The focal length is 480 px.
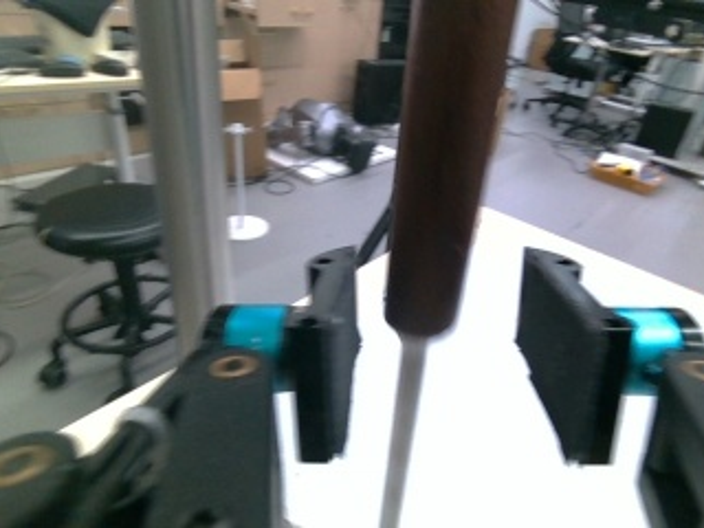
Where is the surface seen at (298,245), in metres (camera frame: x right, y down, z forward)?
(-0.212, -0.075, 1.950)

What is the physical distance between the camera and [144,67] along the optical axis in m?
0.120

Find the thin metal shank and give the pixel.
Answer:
[401, 430]

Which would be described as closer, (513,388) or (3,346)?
(513,388)

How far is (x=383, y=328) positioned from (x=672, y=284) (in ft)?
1.509

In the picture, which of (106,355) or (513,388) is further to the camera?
(106,355)

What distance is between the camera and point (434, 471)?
387 millimetres

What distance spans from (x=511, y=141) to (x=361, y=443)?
135.91 inches

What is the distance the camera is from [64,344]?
131.3 cm

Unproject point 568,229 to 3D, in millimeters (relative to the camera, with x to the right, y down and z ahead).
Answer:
(1081, -170, 2294)

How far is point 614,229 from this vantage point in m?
2.336

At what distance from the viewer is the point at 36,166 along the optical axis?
1727 millimetres

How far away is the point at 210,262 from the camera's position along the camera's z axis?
0.147 meters

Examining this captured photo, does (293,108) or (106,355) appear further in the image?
(293,108)

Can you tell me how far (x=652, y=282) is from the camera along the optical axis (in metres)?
0.666

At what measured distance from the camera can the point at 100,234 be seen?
1.068m

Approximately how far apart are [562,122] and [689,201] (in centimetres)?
156.0

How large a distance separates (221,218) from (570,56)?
14.671 ft
